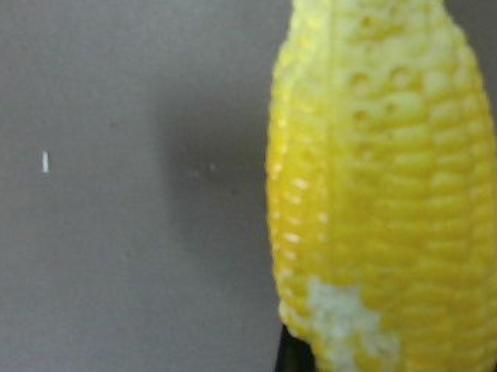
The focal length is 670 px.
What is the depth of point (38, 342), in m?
0.167
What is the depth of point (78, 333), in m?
0.167
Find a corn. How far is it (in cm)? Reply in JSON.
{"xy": [389, 235], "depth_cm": 10.7}
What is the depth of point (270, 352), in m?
0.173
